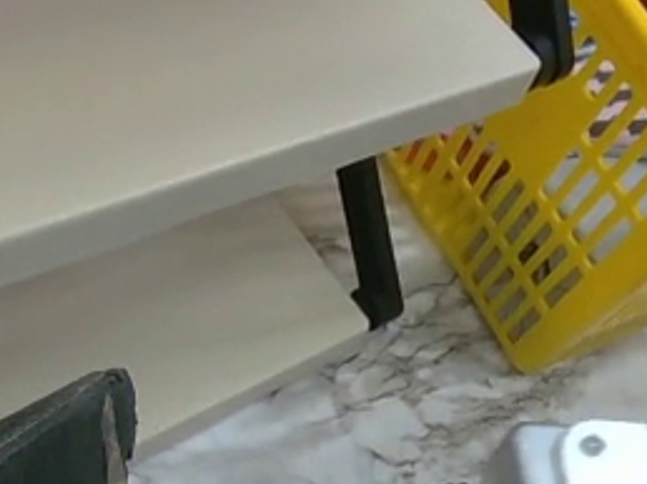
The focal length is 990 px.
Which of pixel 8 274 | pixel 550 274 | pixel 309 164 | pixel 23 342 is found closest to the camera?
pixel 8 274

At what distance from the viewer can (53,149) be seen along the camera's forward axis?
0.959 ft

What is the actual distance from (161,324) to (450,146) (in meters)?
0.20

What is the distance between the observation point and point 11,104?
0.979 ft

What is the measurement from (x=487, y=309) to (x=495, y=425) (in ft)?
0.23

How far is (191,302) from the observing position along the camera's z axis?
52.3 cm

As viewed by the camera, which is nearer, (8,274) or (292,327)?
(8,274)

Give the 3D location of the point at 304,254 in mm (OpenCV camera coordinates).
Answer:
(-9, 7, 562)

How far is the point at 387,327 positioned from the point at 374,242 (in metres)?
0.06

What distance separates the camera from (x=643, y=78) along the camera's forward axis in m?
0.42

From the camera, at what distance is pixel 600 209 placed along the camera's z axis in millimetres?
490

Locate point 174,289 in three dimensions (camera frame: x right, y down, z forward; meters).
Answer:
(-0.076, 0.025, 0.525)

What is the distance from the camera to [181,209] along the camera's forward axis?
308 mm

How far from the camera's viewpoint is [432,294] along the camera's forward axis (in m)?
0.61

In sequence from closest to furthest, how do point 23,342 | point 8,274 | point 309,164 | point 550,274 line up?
point 8,274
point 309,164
point 23,342
point 550,274

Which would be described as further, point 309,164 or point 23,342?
point 23,342

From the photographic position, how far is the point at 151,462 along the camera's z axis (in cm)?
49.3

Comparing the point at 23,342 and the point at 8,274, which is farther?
the point at 23,342

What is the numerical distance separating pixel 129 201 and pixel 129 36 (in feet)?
0.22

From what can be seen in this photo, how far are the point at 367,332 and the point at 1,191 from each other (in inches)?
11.84

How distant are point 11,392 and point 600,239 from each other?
0.29 meters

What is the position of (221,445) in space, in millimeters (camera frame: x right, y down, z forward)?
(-51, 104, 510)

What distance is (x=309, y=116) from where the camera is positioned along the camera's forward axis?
0.33 metres
